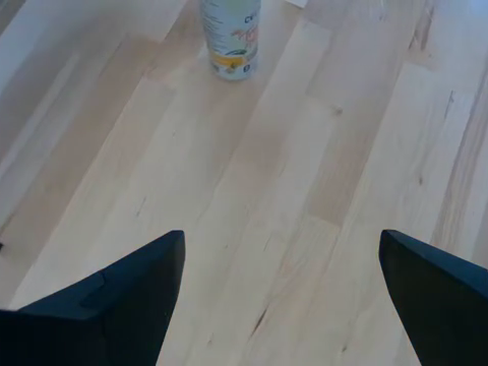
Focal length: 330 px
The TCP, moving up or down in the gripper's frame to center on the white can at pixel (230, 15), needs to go 99 mm up.
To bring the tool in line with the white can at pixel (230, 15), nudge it left.
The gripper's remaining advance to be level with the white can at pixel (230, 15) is 230 mm.
